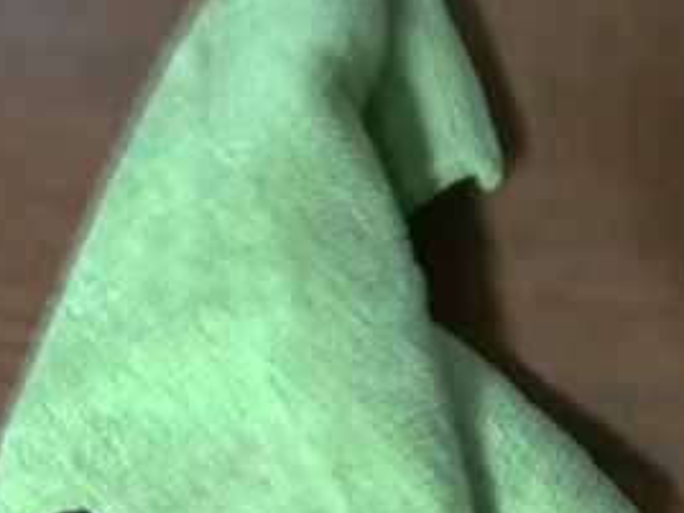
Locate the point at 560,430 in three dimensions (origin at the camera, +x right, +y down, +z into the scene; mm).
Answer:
(57, 46, 209)

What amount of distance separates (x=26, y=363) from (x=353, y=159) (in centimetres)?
15.2

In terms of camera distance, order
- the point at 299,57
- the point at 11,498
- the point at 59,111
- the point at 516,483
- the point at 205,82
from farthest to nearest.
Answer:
the point at 59,111 → the point at 11,498 → the point at 205,82 → the point at 299,57 → the point at 516,483

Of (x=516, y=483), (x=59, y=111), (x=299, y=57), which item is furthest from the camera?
(x=59, y=111)

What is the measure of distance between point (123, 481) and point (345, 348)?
0.09 m

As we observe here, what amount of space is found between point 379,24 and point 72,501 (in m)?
0.16

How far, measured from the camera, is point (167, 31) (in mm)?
306

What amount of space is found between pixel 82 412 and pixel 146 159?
2.97 inches

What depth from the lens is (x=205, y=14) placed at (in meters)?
0.26

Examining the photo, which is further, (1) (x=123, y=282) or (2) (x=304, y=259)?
(1) (x=123, y=282)

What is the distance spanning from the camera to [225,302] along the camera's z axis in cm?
22.7

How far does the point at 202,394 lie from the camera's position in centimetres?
23.5

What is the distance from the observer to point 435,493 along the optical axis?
7.94 inches

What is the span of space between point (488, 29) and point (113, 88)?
0.14 metres

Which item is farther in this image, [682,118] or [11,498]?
[11,498]

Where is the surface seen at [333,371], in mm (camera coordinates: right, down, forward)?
(-1, 29, 211)

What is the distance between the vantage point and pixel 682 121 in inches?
8.47

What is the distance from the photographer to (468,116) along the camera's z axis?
228 millimetres

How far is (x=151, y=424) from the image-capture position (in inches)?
9.70

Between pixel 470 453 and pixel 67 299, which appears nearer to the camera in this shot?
pixel 470 453

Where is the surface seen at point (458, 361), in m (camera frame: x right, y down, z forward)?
(0.031, 0.027, 0.215)

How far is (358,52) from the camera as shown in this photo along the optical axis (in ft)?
0.74

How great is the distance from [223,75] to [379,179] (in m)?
0.06
